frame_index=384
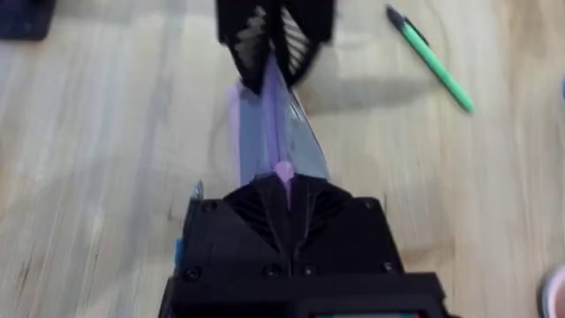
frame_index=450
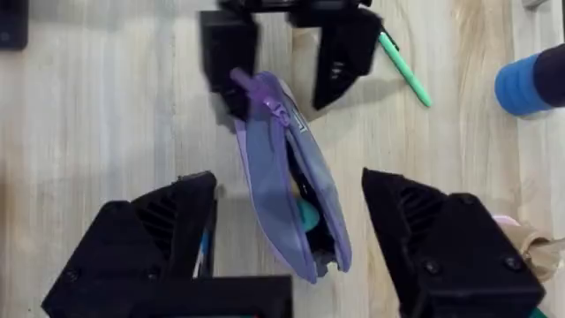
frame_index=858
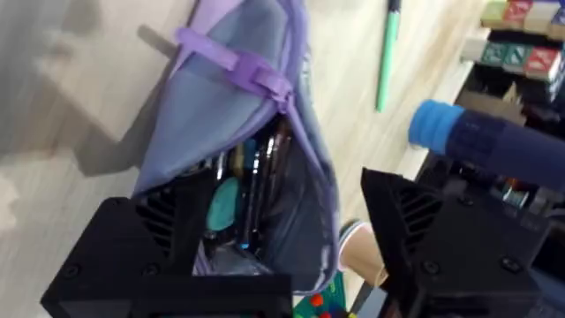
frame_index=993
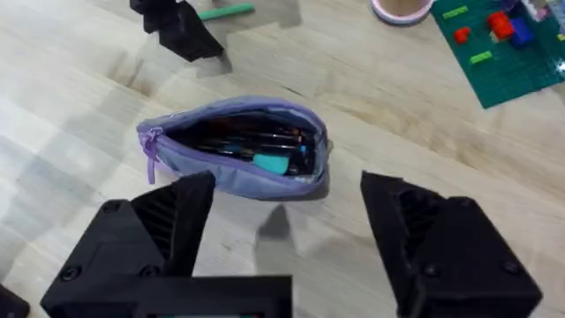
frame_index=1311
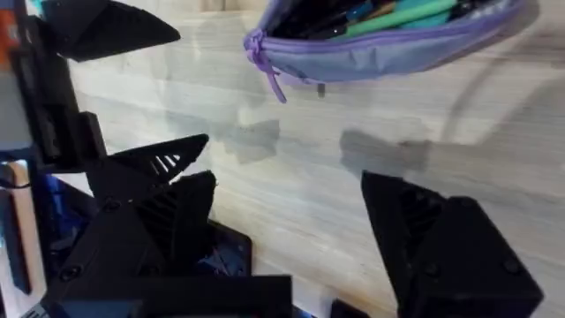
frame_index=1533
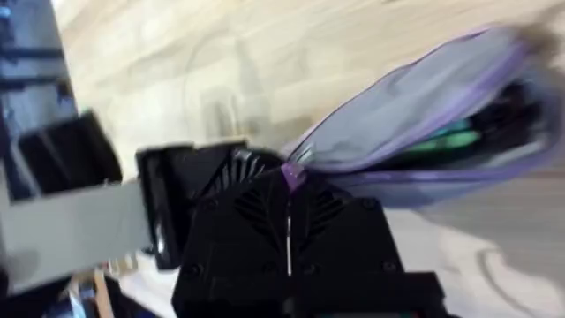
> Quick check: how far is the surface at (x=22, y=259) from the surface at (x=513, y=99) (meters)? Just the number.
0.32
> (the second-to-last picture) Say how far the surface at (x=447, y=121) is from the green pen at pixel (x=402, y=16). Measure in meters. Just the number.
0.10
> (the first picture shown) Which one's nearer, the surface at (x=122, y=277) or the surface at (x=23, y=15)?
surface at (x=122, y=277)
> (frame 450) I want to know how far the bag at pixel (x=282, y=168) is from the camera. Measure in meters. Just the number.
0.29
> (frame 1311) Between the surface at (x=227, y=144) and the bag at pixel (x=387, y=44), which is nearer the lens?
bag at pixel (x=387, y=44)
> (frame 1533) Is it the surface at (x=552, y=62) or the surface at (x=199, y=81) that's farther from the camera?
surface at (x=199, y=81)
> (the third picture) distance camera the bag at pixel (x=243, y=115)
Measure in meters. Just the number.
0.17
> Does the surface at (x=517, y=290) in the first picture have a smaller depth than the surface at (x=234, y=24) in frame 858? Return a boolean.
False
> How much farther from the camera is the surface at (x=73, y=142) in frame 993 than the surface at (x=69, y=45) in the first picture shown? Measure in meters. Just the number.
0.08
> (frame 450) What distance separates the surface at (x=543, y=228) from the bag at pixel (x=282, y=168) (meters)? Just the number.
0.41
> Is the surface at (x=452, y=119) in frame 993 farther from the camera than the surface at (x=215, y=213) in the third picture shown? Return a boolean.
True
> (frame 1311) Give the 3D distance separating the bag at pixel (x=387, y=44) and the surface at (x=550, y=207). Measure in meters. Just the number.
0.18
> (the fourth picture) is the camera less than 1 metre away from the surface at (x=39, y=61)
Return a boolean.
True
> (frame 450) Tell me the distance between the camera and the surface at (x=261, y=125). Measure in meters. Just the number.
0.31
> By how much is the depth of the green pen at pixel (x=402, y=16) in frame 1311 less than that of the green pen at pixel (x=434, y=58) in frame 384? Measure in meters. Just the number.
0.10
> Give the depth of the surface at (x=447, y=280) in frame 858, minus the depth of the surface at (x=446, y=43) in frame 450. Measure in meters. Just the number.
-0.34
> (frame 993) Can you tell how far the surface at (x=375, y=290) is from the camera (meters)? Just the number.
0.36
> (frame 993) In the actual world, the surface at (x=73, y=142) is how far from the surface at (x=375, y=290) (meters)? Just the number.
0.43
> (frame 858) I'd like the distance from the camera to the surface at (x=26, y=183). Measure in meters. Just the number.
0.18
